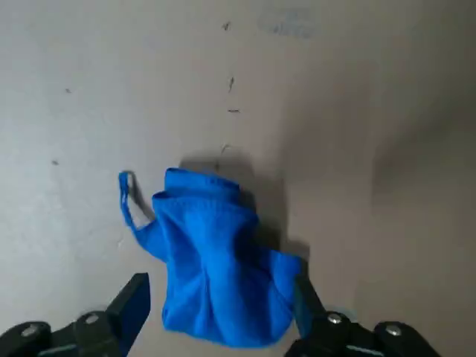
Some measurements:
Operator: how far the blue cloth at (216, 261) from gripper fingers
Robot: Approximately 47 mm.
